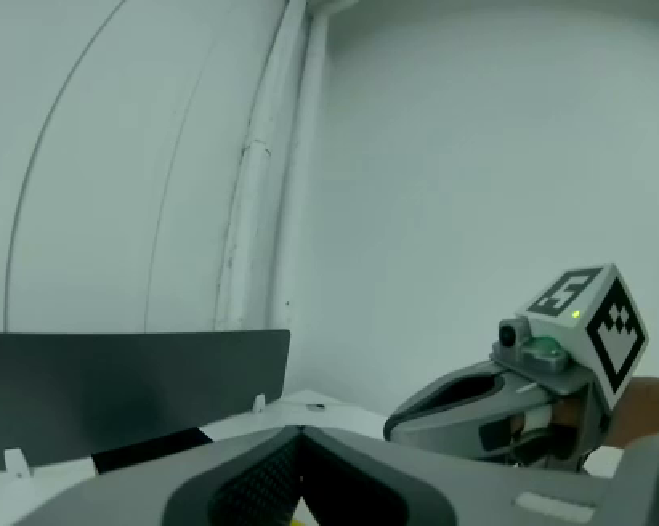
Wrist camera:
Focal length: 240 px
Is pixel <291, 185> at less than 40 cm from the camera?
no
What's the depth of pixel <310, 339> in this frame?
94.3 cm or so.
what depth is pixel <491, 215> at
Its depth is about 77.0 cm.
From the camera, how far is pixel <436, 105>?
Approximately 93.8 cm.
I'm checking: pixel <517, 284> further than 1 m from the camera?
no
